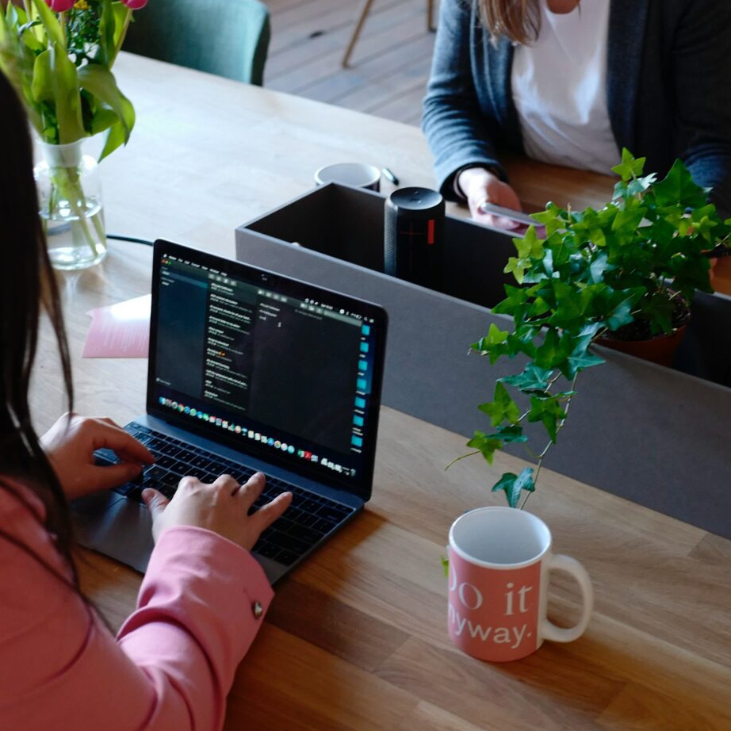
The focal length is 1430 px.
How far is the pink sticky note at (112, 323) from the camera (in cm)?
164.2
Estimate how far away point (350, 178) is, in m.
1.79
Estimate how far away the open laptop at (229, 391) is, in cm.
134.5
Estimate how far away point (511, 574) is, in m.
1.16
